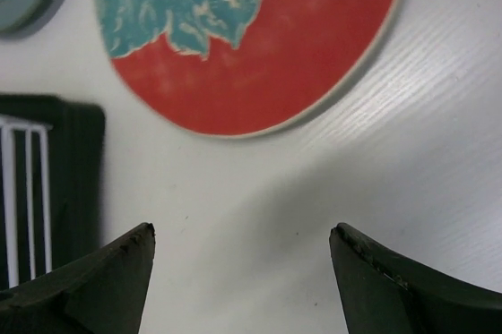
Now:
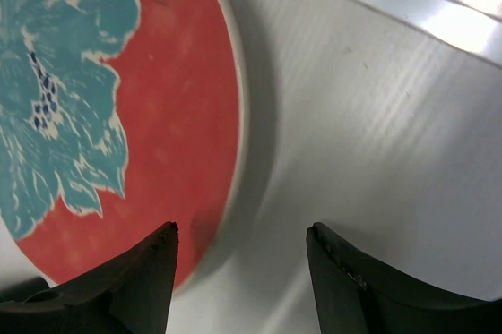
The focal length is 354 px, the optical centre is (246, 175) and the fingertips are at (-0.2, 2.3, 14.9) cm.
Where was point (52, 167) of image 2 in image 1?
[167, 4]
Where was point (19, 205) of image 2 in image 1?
[120, 28]
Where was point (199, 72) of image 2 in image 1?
out of view
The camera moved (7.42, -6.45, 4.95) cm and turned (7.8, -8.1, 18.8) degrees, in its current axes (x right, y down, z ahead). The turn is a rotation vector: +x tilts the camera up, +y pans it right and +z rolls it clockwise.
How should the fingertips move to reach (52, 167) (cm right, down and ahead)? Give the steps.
In image 1: (167, 4)
Lens distortion: small
Without the rotation = (167, 4) rotated by (-7.8, 8.1, -18.8) degrees = (181, 87)
Shift in x = 181 - 52 = 129 px
Pixels from centre = 181 - 246 = -65 px
Depth = (focal length × move right - pixels from centre × move ahead) / shift = (354 × 7.42 - (-65) × 4.95) / 129 = (2626.68 - (-321.75)) / 129 = 2948.43 / 129 = 22.9 cm
Right of the camera ≈ -12.7 cm
Down from the camera ≈ -0.5 cm
Offset = (right, down, depth) - fingertips = (-12.7, -0.5, 22.9) - (-0.2, 2.3, 14.9) = (-12.5, -2.8, 8.0) cm
Between the fingers? no
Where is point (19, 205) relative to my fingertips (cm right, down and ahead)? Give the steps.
In image 1: (120, 28)
Lens distortion: small
Without the rotation = (120, 28) rotated by (-7.8, 8.1, -18.8) degrees = (147, 122)
Shift in x = 147 - 19 = 128 px
Pixels from centre = 147 - 246 = -99 px
Depth = (focal length × move right - pixels from centre × move ahead) / shift = (354 × 7.42 - (-99) × 4.95) / 128 = (2626.68 - (-490.05)) / 128 = 3116.73 / 128 = 24.3 cm
Right of the camera ≈ -15.8 cm
Down from the camera ≈ 2.1 cm
Offset = (right, down, depth) - fingertips = (-15.8, 2.1, 24.3) - (-0.2, 2.3, 14.9) = (-15.6, -0.2, 9.4) cm
Between the fingers? no
